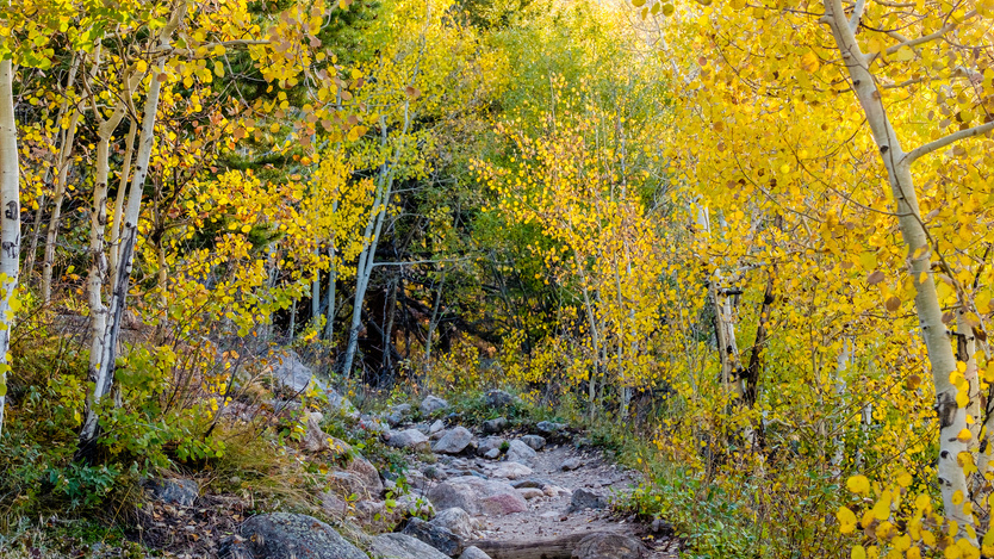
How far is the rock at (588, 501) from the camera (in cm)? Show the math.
Opposite edges: (568, 507), (607, 503)
Actual span: about 41.8 cm
Span in pixels = sqrt((607 - 568)^2 + (507 - 503)^2) = 39 px
Focal length: about 790 px
Distance from the camera = focal length * actual span / span in pixels = 790 * 41.8 / 39 = 846.7 cm
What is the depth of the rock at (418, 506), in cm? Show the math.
Opposite edges: (395, 503), (435, 510)
Actual span: about 33.8 cm
Span in pixels = sqrt((435 - 395)^2 + (510 - 503)^2) = 41 px
Distance from the camera = focal length * actual span / span in pixels = 790 * 33.8 / 41 = 651.3 cm
